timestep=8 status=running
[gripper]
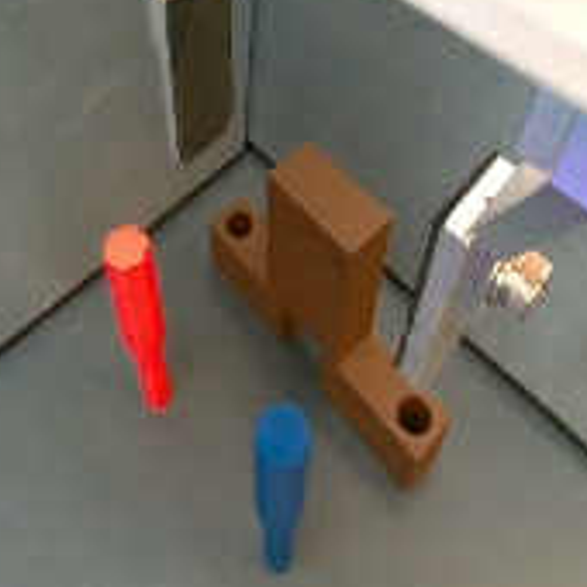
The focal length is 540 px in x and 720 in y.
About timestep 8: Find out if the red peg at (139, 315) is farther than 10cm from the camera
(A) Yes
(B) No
A
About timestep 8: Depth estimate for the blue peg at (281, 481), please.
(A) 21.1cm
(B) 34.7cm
A
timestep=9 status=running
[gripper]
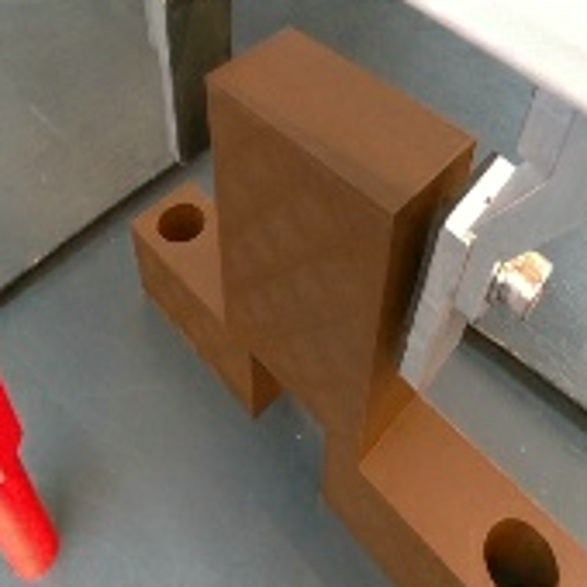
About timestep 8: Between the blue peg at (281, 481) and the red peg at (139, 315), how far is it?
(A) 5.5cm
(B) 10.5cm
B
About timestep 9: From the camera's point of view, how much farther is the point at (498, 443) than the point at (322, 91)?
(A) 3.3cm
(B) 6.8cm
B
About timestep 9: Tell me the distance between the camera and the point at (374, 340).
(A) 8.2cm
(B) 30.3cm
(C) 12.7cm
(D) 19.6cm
C
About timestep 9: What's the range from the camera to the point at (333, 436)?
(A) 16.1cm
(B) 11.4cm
A
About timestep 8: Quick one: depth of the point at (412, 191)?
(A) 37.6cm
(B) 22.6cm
A
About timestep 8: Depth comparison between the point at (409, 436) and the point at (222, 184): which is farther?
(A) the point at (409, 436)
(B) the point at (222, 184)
B
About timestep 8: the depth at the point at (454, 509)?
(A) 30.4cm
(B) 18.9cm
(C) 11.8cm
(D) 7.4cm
A
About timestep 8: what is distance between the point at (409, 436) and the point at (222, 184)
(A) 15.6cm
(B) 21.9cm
B
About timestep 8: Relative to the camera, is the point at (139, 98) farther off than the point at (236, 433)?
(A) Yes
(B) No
A
